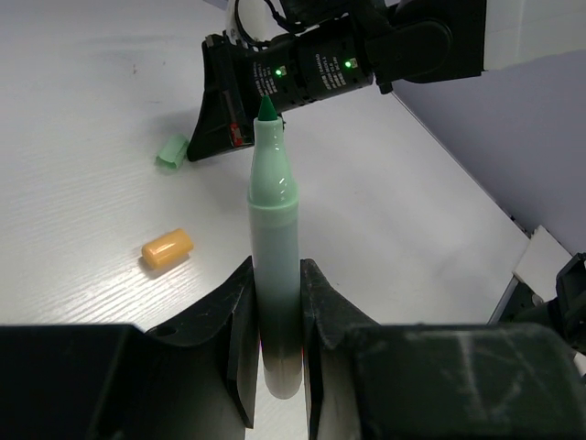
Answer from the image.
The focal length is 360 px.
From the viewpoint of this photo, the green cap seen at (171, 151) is 377 mm away.
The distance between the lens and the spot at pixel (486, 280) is 511 mm.
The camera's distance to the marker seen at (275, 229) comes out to 99 mm.
